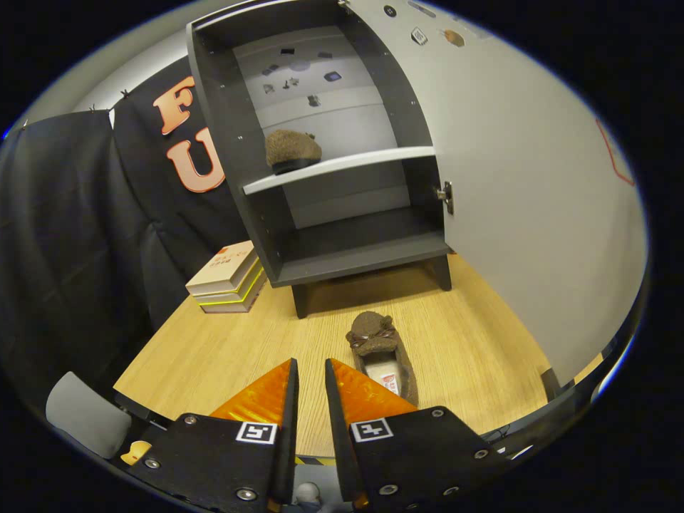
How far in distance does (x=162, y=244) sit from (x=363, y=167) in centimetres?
91.9

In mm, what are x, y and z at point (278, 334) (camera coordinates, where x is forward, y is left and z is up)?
(449, 129, -187)

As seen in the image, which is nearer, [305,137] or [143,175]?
[305,137]

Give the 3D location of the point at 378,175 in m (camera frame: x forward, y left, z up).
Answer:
(0.609, -0.108, 0.256)

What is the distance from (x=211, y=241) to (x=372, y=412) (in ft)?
3.255

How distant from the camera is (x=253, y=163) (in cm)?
39.1

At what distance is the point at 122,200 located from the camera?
2.120ft

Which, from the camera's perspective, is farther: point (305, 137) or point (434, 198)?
point (434, 198)

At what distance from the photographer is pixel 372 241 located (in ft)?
1.596

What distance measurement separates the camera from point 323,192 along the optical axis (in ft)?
2.095

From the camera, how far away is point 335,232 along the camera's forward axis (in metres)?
0.581

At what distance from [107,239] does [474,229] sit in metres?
1.139

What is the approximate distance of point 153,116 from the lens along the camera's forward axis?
0.540 m

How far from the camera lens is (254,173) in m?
0.384

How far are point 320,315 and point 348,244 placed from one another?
18.2 cm

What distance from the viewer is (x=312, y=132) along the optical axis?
52.7cm

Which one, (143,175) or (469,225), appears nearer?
(469,225)
